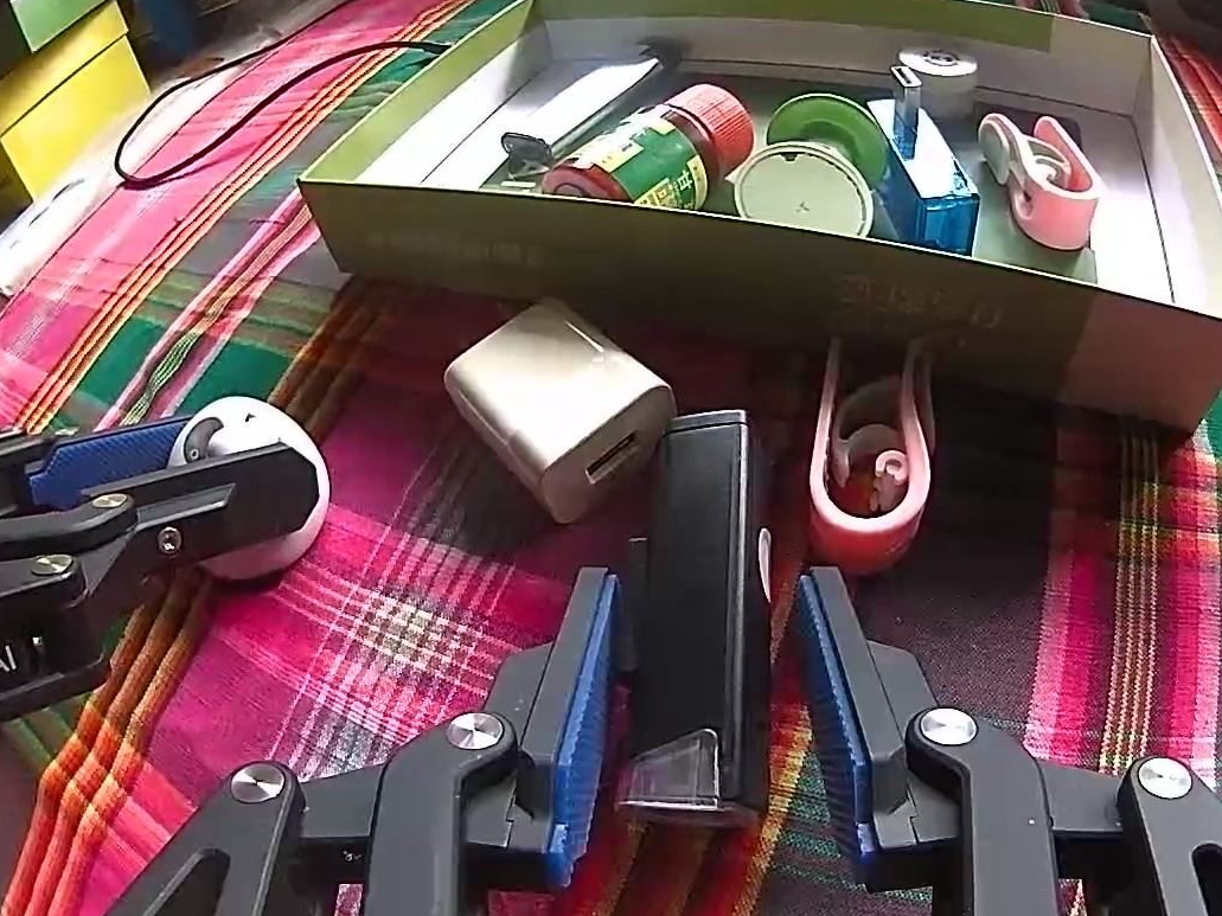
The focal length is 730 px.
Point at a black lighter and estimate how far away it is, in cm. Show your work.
Position in the image: (707, 597)
Opposite edges: (627, 614), (768, 621)
Apparent span = sqrt((768 - 627)**2 + (621 - 614)**2) = 141 px
Real span ~ 2.1 cm
Depth = focal length * real span / apparent span = 730 * 2.1 / 141 = 10.9 cm
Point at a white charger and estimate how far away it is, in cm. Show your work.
Position in the image: (564, 408)
Opposite edges: (498, 458), (618, 347)
Apparent span = sqrt((618 - 498)**2 + (458 - 347)**2) = 163 px
Real span ~ 3.2 cm
Depth = focal length * real span / apparent span = 730 * 3.2 / 163 = 14.3 cm
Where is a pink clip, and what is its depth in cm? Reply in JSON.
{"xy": [872, 479], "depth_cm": 12.9}
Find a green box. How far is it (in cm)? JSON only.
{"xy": [707, 301], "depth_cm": 16.1}
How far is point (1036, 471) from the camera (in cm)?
13.9
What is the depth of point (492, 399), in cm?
14.2
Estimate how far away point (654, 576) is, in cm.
10.8
